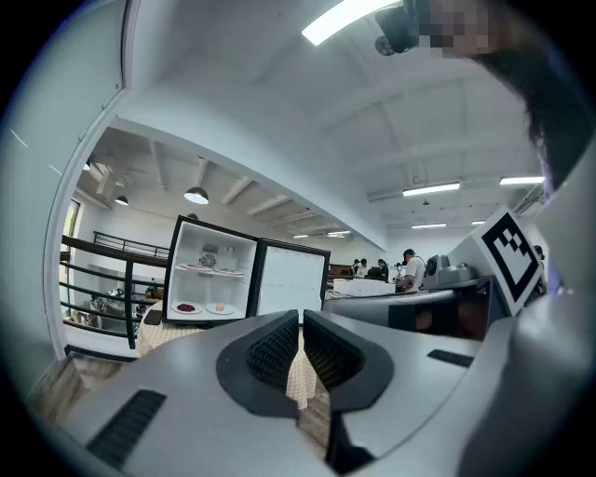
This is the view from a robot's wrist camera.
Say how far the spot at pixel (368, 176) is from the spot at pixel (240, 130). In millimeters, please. Looks like 3164 millimeters.
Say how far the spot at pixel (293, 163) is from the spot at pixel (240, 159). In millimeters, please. Looks like 908 millimeters.
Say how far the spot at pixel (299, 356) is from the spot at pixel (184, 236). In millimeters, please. Looks like 809 millimeters.
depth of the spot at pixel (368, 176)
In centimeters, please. Close to 330.2 centimeters.
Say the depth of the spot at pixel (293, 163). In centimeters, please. The depth is 209.3 centimeters.
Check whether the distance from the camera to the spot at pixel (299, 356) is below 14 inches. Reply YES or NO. NO
